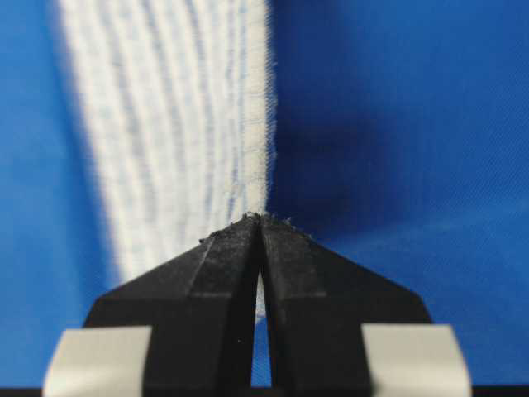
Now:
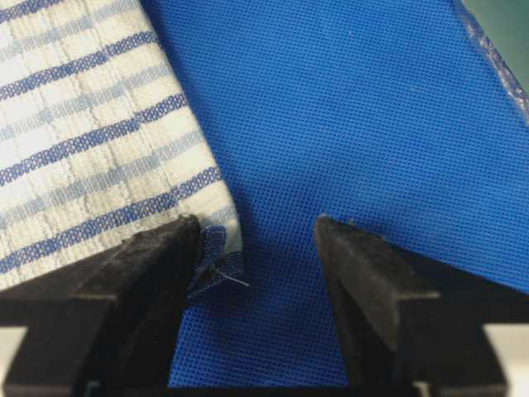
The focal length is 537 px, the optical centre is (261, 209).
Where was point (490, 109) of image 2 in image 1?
out of view
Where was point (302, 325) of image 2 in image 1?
out of view
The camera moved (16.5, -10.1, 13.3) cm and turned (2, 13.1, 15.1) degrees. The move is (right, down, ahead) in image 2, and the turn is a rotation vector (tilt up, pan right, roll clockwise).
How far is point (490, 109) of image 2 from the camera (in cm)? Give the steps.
In image 1: out of view, so can't triangulate
Depth by eye: about 17.7 cm
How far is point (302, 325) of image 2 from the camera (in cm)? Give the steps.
In image 1: out of view, so can't triangulate
Depth by eye: about 16.0 cm
